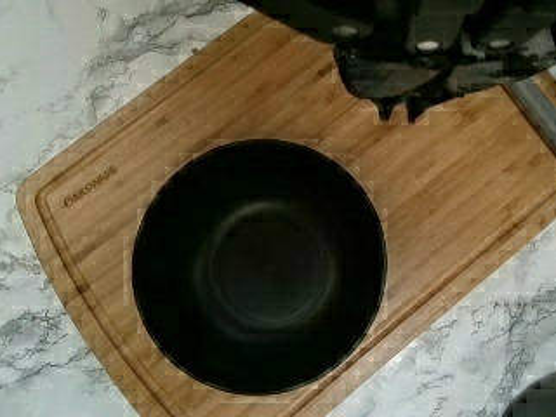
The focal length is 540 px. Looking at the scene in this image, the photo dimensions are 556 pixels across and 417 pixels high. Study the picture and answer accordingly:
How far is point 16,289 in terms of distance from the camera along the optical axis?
17.86 inches

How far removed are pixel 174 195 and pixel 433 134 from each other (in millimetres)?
210

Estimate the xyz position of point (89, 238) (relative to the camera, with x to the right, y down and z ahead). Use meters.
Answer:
(-0.150, 0.024, 0.437)

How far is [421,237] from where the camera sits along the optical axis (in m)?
0.416

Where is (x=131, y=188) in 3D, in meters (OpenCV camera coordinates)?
(-0.119, -0.016, 0.443)

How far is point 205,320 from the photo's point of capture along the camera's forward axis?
397 mm

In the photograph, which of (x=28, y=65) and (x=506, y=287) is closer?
(x=506, y=287)

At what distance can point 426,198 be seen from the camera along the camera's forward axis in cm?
42.1

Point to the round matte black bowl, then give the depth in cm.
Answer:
(259,264), 41.5 cm

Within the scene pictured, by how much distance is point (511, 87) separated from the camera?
421 mm

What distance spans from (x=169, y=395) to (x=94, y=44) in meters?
0.309

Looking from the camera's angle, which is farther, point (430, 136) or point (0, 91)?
point (0, 91)

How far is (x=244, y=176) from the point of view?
40.5cm

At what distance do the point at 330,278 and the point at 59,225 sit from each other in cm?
22.1

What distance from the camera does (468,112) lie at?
430 mm

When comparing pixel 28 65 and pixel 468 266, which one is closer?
pixel 468 266

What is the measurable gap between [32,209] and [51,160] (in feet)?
0.139

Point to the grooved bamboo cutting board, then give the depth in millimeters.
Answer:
[466, 186], 420 millimeters

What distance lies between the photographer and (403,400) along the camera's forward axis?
0.408 meters
